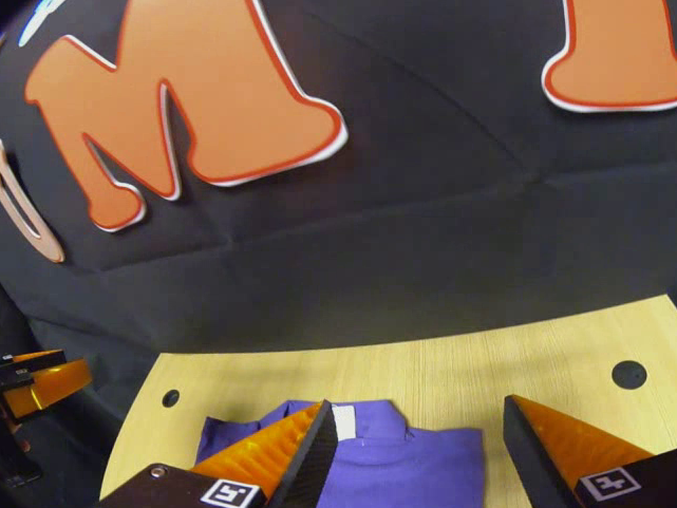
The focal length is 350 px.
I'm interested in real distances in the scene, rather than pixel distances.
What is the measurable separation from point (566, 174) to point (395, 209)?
16.3 centimetres

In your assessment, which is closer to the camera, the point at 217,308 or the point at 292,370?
the point at 217,308

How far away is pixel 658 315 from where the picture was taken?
0.354 m

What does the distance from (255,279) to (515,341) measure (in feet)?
1.289

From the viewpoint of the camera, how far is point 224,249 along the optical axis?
383 mm

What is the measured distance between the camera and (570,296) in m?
0.388

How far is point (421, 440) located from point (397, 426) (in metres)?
0.041

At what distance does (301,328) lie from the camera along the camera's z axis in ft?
1.711

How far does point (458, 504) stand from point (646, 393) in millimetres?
298

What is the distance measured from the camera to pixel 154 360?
0.757m

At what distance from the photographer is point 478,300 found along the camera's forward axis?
41.2 centimetres

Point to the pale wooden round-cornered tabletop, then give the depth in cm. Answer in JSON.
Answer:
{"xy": [572, 375], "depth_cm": 35.7}

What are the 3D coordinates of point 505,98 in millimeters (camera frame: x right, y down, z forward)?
(116, -134, 206)

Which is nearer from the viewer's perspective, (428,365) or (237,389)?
(428,365)

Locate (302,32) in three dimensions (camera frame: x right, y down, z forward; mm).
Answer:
(-35, -175, 190)

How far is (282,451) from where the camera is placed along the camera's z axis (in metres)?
0.098

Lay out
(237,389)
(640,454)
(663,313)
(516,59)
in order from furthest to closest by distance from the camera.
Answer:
(237,389) → (663,313) → (516,59) → (640,454)

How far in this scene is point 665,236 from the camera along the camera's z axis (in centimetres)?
26.4
